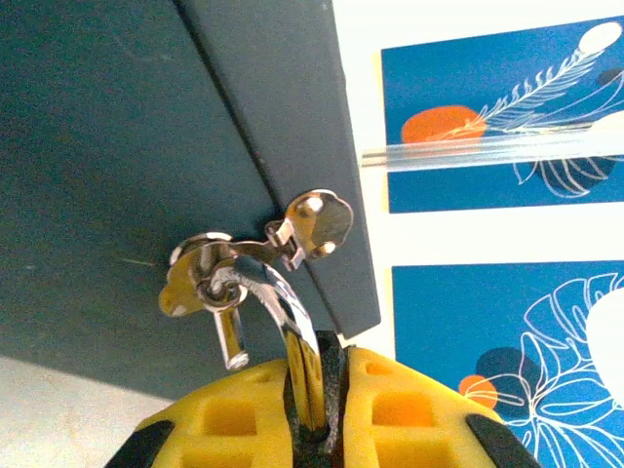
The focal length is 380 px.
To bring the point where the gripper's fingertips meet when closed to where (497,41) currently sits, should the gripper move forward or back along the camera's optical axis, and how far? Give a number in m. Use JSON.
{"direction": "forward", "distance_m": 0.458}

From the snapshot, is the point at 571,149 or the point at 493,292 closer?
the point at 493,292

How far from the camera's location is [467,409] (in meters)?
0.07

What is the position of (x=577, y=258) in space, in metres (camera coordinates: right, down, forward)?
(0.478, 0.046, 0.684)

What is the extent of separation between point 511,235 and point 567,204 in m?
0.12

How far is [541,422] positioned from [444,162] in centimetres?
49.4

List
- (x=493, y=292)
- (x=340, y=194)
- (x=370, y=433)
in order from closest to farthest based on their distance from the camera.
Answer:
(x=370, y=433), (x=340, y=194), (x=493, y=292)

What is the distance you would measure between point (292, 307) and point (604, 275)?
0.79m

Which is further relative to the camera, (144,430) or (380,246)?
(380,246)

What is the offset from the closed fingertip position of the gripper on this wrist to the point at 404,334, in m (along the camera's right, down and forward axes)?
(0.164, 0.148, 0.598)

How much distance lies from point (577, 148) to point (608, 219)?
149 mm

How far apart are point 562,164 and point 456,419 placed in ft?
2.79

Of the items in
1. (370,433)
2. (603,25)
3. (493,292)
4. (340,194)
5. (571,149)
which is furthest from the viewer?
(571,149)

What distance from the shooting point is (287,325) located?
0.07m

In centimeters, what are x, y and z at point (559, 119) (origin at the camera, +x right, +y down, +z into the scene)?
(45.3, -20.9, 69.7)

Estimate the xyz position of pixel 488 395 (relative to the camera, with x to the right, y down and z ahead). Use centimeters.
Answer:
(29.3, 26.9, 63.1)

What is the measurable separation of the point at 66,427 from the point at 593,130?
89.6 cm

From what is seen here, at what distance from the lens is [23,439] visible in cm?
13.1

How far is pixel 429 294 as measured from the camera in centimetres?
71.0

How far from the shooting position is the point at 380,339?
0.70 meters

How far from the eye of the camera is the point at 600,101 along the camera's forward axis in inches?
25.62

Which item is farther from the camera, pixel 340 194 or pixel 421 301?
pixel 421 301

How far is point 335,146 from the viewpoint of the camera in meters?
0.08

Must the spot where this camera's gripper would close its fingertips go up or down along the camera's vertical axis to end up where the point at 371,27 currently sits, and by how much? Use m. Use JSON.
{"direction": "up", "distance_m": 0.326}

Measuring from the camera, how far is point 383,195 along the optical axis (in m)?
0.80

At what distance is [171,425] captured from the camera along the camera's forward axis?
0.06 meters

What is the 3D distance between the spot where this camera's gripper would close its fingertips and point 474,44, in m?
0.61
